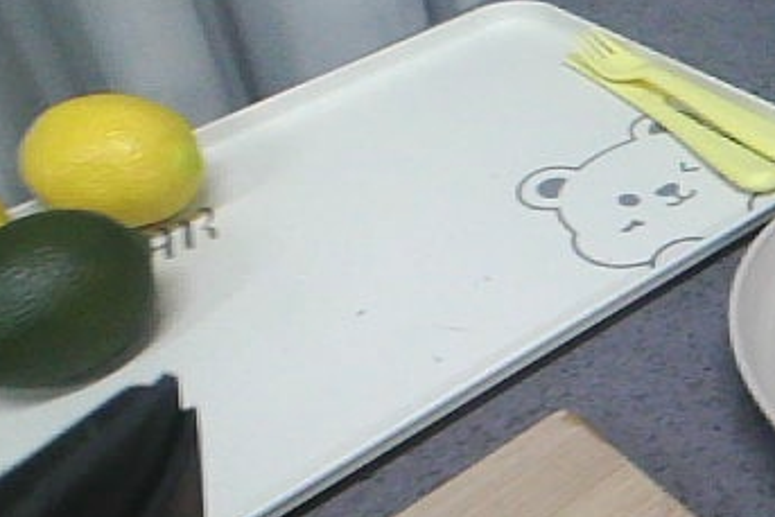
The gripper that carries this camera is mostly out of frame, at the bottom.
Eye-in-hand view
Operator: Is the faint bear drawing to your left, gripper-wise?
(A) No
(B) Yes
Robot: A
Operator: how far is the faint bear drawing in front of gripper along the direction its pointing
(A) 14 inches
(B) 9 inches
(C) 22 inches
Robot: A
